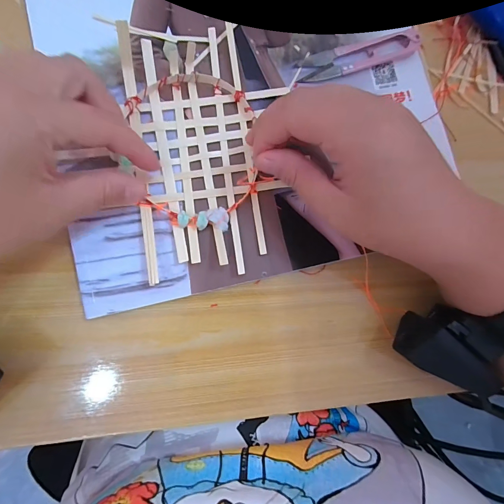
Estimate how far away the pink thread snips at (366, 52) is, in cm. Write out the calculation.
Edge pixels: (297, 79), (420, 44)
Physical size ≈ 9.9 cm
Apparent size = √((420 - 297)² + (79 - 44)²) = 128 px
Focal length ≈ 310 px
Depth = focal length · physical size / apparent size = 310 · 9.9 / 128 = 24.0 cm
